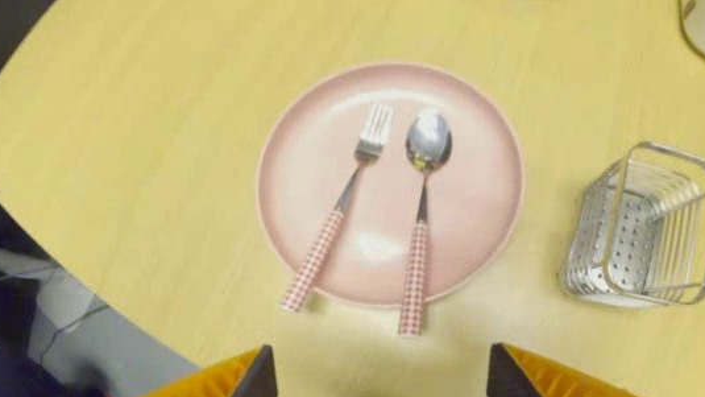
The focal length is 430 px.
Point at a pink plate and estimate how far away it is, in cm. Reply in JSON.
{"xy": [307, 161], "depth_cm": 32.3}
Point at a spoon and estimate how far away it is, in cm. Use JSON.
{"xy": [430, 132], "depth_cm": 32.4}
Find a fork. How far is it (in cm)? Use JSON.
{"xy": [377, 125], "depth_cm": 33.1}
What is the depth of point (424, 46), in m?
0.370
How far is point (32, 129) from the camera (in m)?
0.375
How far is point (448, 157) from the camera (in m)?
0.316
